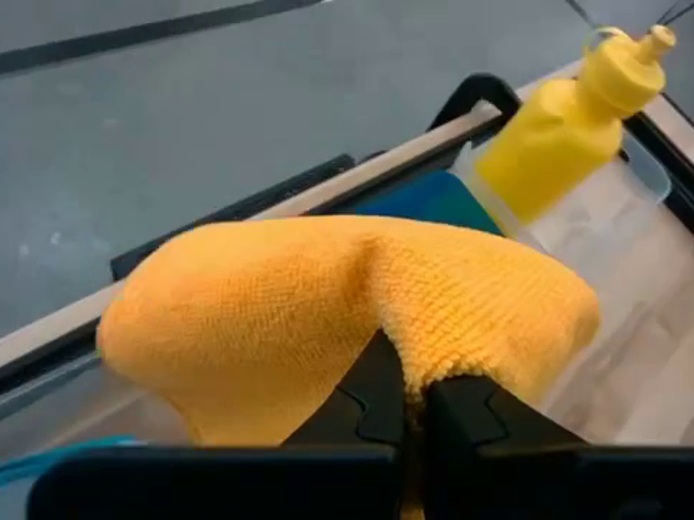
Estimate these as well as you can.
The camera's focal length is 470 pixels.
1. I'm trying to tell which is farther from the camera, the spot at pixel x=606, y=51 or the spot at pixel x=171, y=135.
spot at pixel x=171, y=135
2. Can you tell how far the spot at pixel x=237, y=71 is from the camera (feet)?
5.1
3. Say which is more distant from the camera: the spot at pixel x=444, y=383 or the spot at pixel x=180, y=153.
spot at pixel x=180, y=153
4. If you stretched a string from the spot at pixel x=139, y=62 straight to the spot at pixel x=237, y=71, how long would it be (feet)?
1.0
5. camera to the spot at pixel x=139, y=62 distance pls
I need it in feet.
4.8
